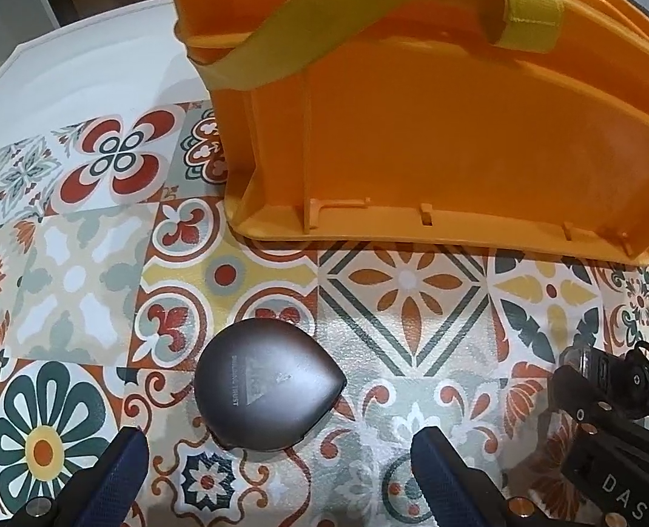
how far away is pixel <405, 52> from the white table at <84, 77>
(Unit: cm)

Estimated: 35 cm.

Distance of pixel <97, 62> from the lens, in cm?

It's about 30 cm away.

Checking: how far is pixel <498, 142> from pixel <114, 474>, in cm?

roughly 17 cm

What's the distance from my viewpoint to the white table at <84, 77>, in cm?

Roughly 29 cm.

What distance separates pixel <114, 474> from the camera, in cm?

Somewhere near 8 cm.

